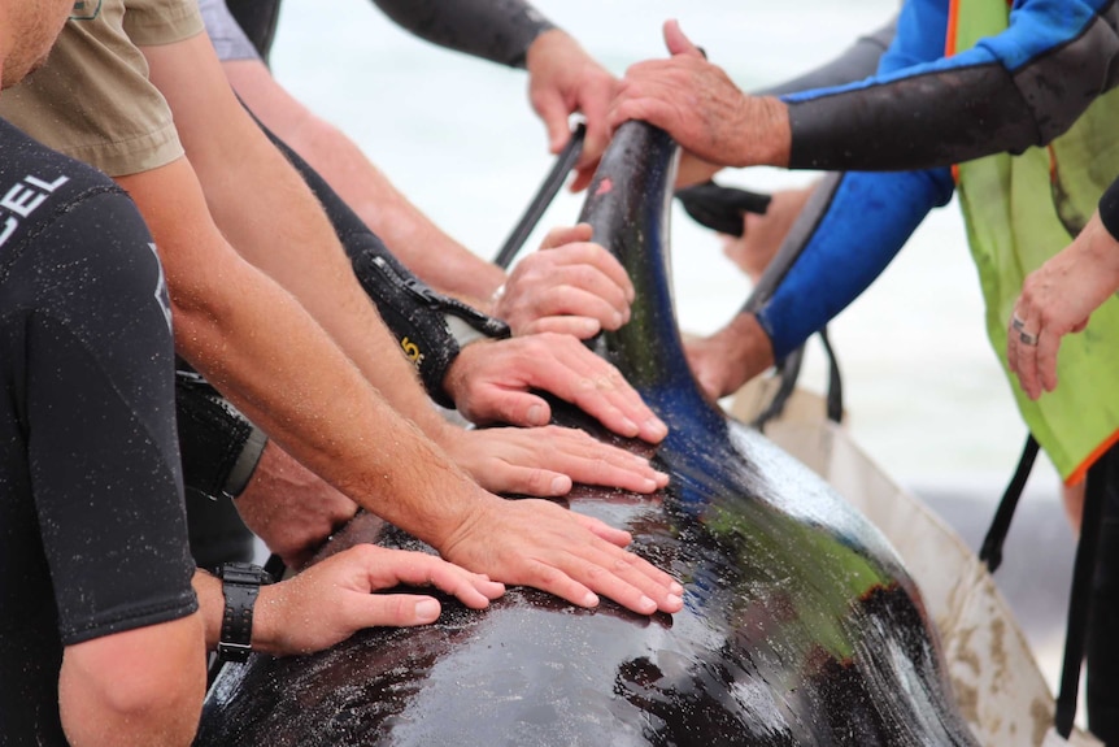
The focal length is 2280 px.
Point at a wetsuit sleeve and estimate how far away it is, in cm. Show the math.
Pixel: (103, 421)
Edges: (87, 199), (118, 628)
Span in pixels = √((118 − 87)² + (628 − 199)²) = 430 px
Real span ≈ 25.3 cm
Depth = focal length × real span / span in pixels = 2280 × 25.3 / 430 = 134.1 cm
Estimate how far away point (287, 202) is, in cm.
194.5
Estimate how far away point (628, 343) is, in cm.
190.8
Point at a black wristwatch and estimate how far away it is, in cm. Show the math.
Pixel: (239, 608)
Edges: (233, 660), (245, 563)
Span in pixels = √((245 − 233)² + (660 − 563)²) = 98 px
Real span ≈ 6.8 cm
Depth = focal length × real span / span in pixels = 2280 × 6.8 / 98 = 158.2 cm
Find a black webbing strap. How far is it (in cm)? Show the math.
Pixel: (1082, 594)
Edges: (1063, 737), (1105, 456)
Span in pixels = √((1105 − 1063)² + (737 − 456)²) = 284 px
Real span ≈ 28.7 cm
Depth = focal length × real span / span in pixels = 2280 × 28.7 / 284 = 230.4 cm
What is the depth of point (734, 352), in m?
2.70
